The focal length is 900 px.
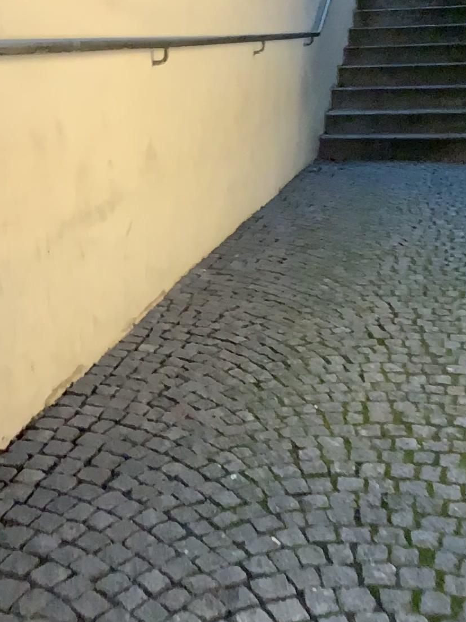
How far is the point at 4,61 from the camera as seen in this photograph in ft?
6.70

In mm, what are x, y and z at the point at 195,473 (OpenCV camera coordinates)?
(-82, 354, 1959)

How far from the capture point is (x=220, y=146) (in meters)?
4.06

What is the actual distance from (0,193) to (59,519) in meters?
0.73

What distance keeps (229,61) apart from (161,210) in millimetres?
1280

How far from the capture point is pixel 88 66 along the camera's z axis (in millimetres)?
2500

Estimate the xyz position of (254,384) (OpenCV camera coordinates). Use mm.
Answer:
(58, 198, 2442)

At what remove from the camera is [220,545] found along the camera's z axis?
1.69 meters

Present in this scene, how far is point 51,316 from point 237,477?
67 centimetres

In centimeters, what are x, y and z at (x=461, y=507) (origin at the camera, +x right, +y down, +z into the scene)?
(46, 40, 182)

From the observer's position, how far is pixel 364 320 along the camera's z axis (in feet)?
9.77

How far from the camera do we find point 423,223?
14.5 feet

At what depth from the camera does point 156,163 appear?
315cm

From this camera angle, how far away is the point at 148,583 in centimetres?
157

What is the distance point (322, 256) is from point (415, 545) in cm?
219

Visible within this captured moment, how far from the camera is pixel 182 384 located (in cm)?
243
